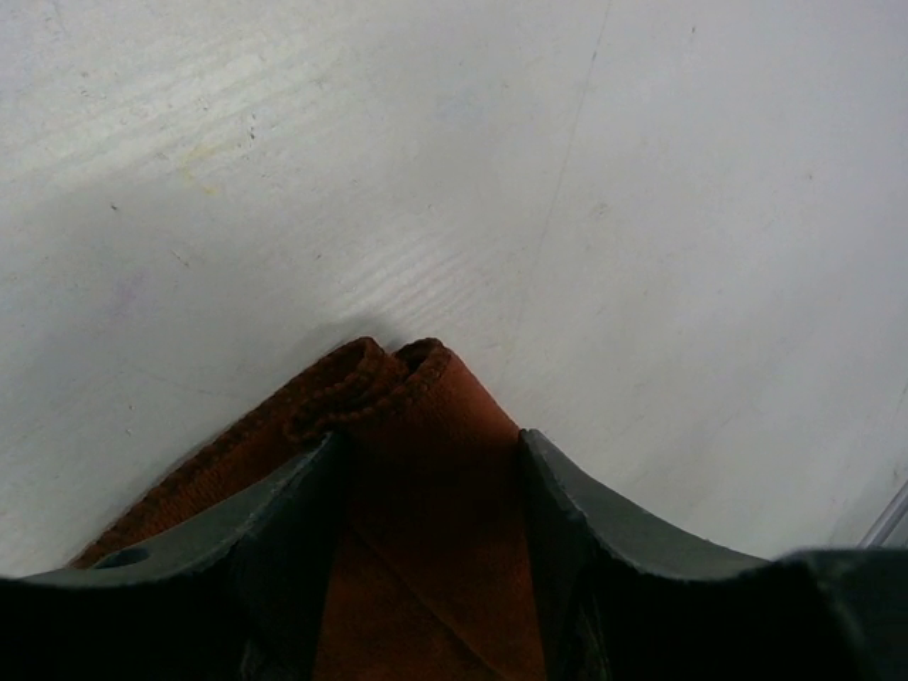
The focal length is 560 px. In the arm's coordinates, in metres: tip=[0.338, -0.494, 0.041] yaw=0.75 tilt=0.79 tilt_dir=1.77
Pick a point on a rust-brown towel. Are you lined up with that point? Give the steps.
Rust-brown towel: pixel (430, 589)
Going straight down, the gripper lands at: (432, 436)
Gap right in the picture ≈ 0.000 m
Gap up in the picture ≈ -0.047 m
Picture right, in the arm's axes = (cos(yaw), sin(yaw)) = (cos(0.75), sin(0.75)) = (0.732, 0.682)
Picture up, in the arm's axes = (-sin(yaw), cos(yaw)) = (-0.682, 0.732)
Move = gap right × picture right + gap up × picture up = 0.000 × (0.732, 0.682) + (-0.047) × (-0.682, 0.732) = (0.032, -0.034) m
New position = tip + move = (0.338, -0.494) + (0.032, -0.034) = (0.370, -0.528) m
Distance to move = √(0.032² + (-0.034)²) = 0.047 m
Lined up (within 0.02 m)? 0.047 ≥ 0.02, so no
